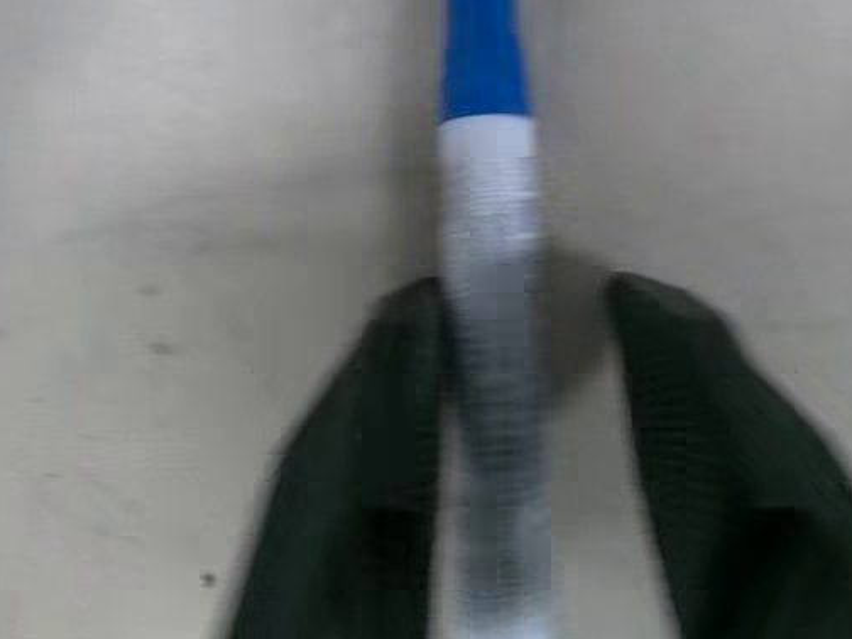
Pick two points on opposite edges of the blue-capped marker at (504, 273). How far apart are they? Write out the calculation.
True span ≈ 1.3 cm
Opposite edges: (441, 276), (541, 272)
Apparent span = sqrt((541 - 441)^2 + (276 - 272)^2) = 100 px
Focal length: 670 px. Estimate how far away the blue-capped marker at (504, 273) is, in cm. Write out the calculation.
Distance from the camera = focal length * true span / apparent span = 670 * 1.3 / 100 = 8.7 cm
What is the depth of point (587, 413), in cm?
9.6
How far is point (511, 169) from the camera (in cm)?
8.6
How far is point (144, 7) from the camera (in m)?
0.097
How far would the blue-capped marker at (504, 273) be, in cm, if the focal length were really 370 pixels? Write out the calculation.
Distance from the camera = focal length * true span / apparent span = 370 * 1.3 / 100 = 4.8 cm
